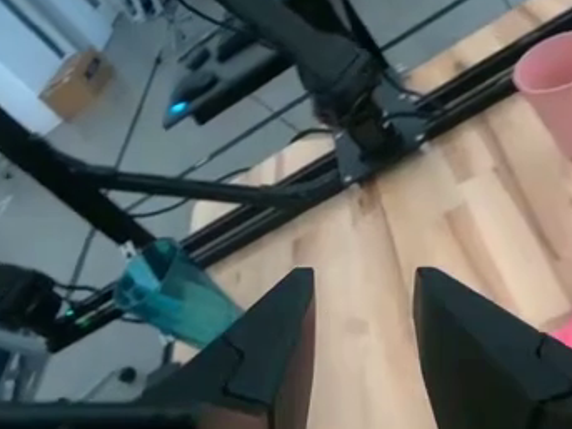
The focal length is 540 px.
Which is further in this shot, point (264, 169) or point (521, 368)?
point (264, 169)

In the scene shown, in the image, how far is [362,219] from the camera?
0.676 meters

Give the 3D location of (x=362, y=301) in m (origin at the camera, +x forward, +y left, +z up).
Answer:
(0.589, -0.085, -0.094)

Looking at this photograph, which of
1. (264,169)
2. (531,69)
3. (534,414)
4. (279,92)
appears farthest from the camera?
(279,92)

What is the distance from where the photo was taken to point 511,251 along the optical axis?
51.4cm

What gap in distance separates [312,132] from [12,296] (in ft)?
1.765

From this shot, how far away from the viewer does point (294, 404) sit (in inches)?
2.94

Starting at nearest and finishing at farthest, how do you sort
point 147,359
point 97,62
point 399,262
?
point 399,262 < point 147,359 < point 97,62

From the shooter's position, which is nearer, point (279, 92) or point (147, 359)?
point (147, 359)

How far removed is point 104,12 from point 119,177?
5554mm

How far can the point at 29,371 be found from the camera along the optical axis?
1883 mm

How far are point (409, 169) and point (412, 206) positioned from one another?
0.067 meters

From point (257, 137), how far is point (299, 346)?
277.7 centimetres

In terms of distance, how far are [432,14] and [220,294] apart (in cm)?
233.8

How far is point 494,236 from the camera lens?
1.760 ft

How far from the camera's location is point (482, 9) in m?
2.307

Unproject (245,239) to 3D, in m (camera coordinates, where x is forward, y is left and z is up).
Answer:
(0.795, 0.056, -0.036)

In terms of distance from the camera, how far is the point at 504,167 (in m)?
0.587

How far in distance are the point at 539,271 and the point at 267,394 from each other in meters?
0.484

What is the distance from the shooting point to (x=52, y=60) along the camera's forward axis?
5.238 m

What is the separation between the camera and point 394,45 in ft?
8.408

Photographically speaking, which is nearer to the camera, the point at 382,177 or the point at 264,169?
the point at 382,177

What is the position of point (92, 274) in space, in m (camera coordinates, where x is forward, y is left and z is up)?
(2.883, 0.996, -0.309)
